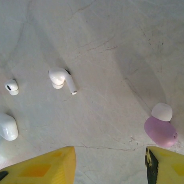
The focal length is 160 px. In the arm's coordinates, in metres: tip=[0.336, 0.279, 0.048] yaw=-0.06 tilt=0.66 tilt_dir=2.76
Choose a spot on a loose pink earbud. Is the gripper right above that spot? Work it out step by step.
Loose pink earbud: at (160, 131)
Spot straight below the gripper: (137, 131)
Error right in the image ~ 0.021 m
Error up in the image ~ 0.012 m
Image right, in the arm's axes = (cos(yaw), sin(yaw)) = (cos(-0.06), sin(-0.06)) = (0.998, -0.060)
Image up, in the arm's axes = (-sin(yaw), cos(yaw)) = (0.060, 0.998)
Move = error right * image right + error up * image up = 0.021 * (0.998, -0.060) + 0.012 * (0.060, 0.998) = (0.022, 0.011) m
Goal = tip + move = (0.336, 0.279) + (0.022, 0.011) = (0.358, 0.290) m
Length of the move = sqrt(0.022**2 + 0.011**2) = 0.025 m
Lined up (within 0.02 m)? 0.025 >= 0.02, so no
